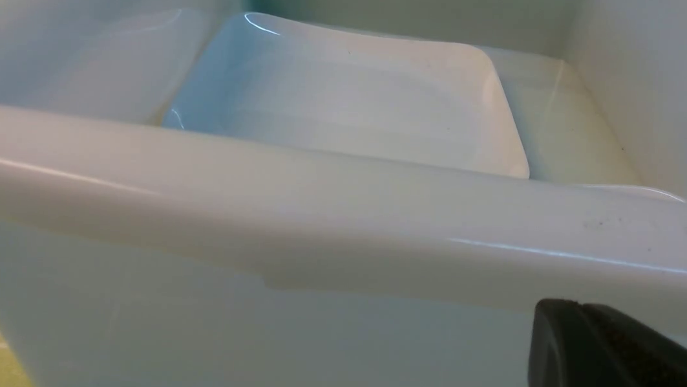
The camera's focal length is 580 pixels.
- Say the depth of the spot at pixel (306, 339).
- About 7.0 inches.
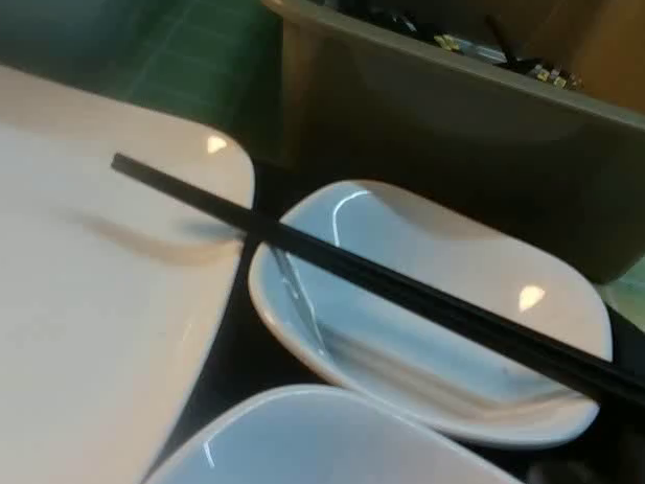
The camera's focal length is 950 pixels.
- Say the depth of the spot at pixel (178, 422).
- About 11.4 inches.
